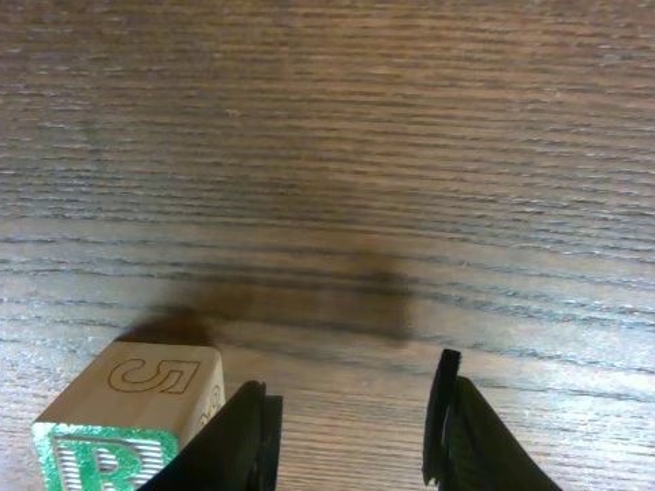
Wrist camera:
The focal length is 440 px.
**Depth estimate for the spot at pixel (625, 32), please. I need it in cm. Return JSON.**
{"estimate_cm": 8.5}

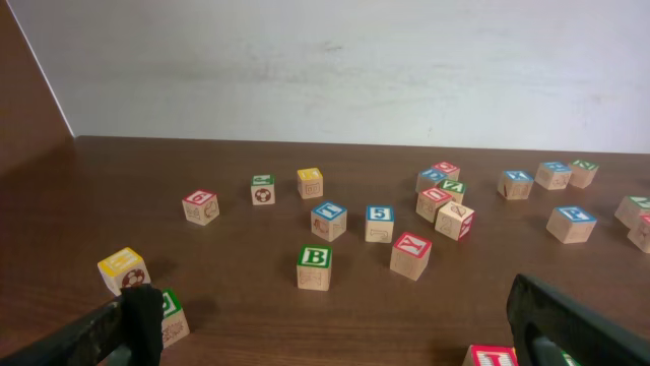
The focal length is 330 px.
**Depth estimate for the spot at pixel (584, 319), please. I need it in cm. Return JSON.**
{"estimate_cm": 6.4}

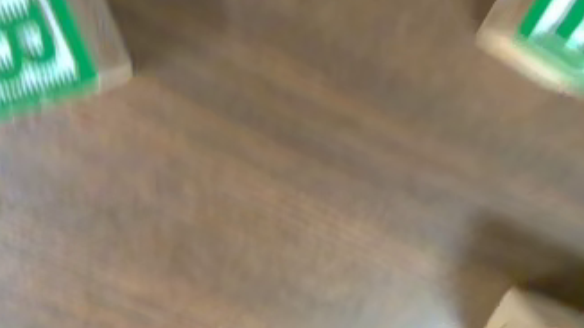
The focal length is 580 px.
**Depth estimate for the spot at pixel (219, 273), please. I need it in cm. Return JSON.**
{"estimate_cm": 19.1}

